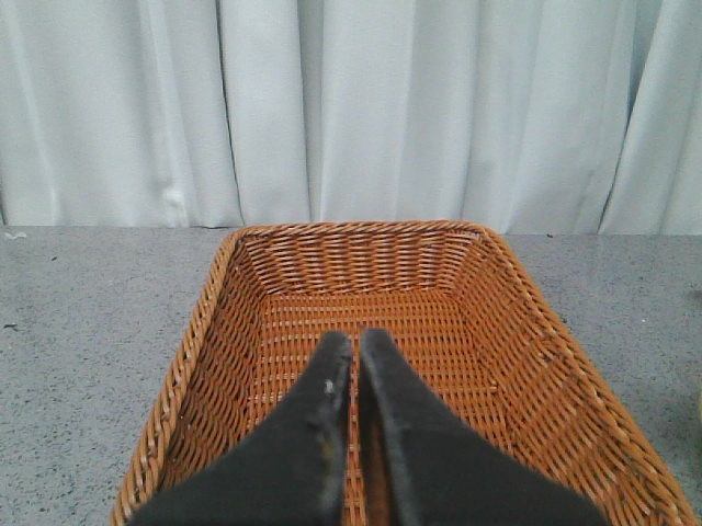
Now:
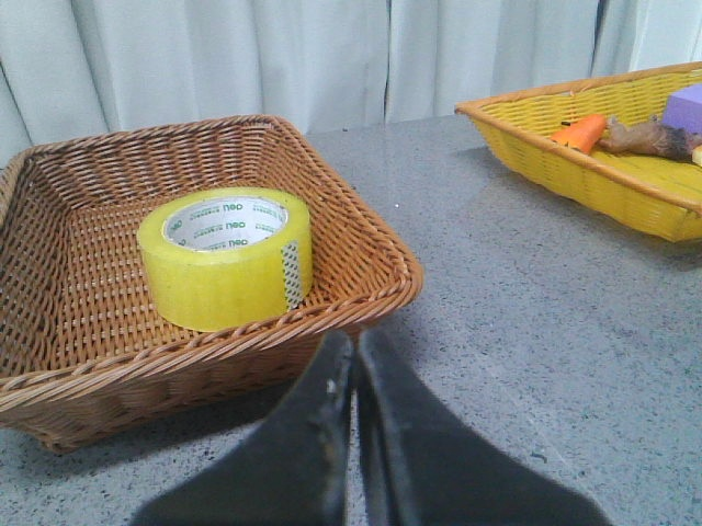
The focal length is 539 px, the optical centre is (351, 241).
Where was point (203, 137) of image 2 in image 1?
[404, 239]
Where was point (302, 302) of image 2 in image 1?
hidden
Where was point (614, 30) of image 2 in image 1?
out of view
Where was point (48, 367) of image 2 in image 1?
hidden
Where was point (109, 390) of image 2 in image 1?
out of view
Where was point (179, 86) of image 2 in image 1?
[384, 171]
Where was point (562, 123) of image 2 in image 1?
out of view
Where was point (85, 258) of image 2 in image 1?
[273, 360]
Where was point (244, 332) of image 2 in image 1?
out of view
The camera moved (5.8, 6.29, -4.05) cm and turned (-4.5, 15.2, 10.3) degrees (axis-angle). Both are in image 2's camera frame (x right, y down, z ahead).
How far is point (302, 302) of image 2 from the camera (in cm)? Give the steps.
Match in image 1: hidden, so can't triangulate
Estimated depth ≈ 36.4 cm
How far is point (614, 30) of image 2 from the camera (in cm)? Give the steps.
Match in image 1: out of view, so can't triangulate
Estimated depth ≈ 79.6 cm
